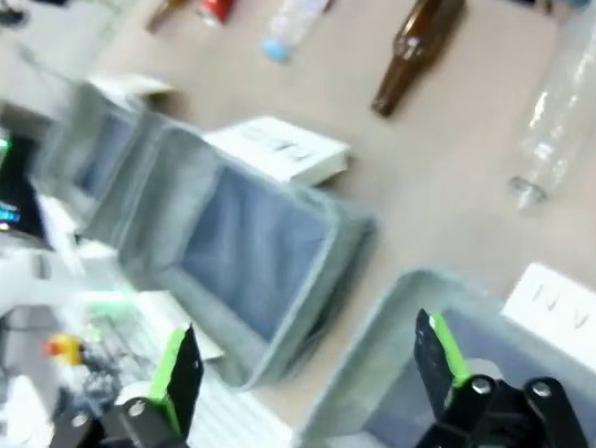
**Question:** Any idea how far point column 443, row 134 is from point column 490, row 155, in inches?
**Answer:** Around 2.2 in

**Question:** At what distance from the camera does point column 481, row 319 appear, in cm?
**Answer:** Around 35.6 cm

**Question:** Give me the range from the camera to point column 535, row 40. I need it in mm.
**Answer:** Around 381 mm

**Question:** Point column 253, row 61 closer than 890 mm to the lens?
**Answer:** Yes

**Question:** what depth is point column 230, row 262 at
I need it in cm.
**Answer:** Around 51.3 cm

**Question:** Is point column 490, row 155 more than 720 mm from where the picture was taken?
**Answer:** No

